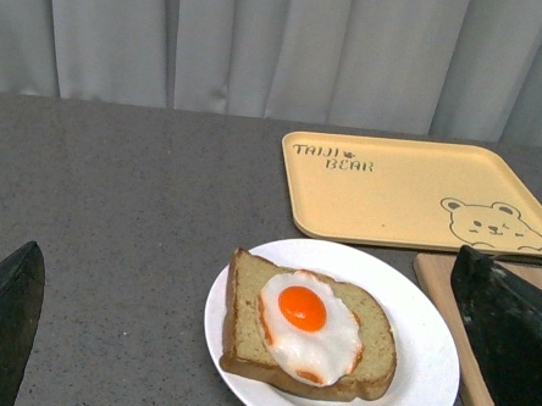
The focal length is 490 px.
how far from the fried egg are the gripper tips right now
1) 19.5in
2) 11.3in
2) 11.3in
If I want the jaws centered on the bread slice vertically in the wrist view, how far up or down do I go?
1) 8.8in up
2) 8.8in down
2) 8.8in down
How far away along the pointing direction is the bread slice from the gripper fingertips?
1) 4.0in
2) 6.3in
2) 6.3in
